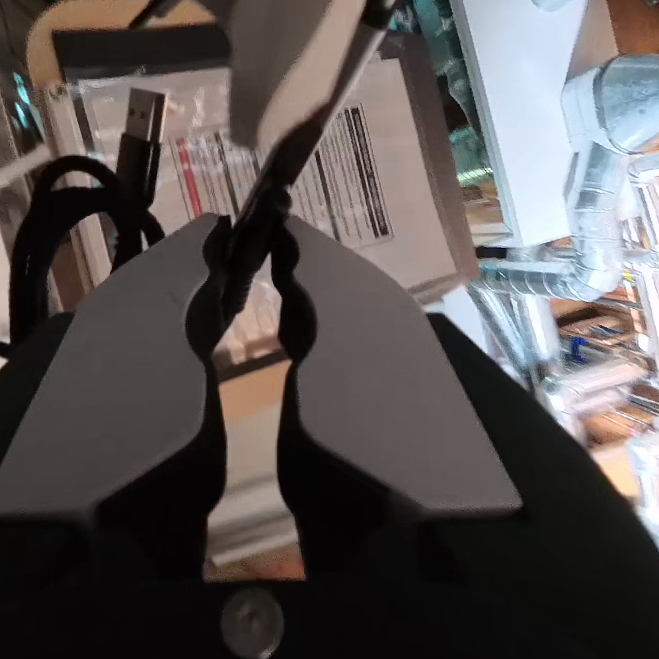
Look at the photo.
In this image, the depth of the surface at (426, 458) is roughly 3.0 in.
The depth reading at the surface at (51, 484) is 2.6 in.
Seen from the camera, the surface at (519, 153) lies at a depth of 111.2 in.
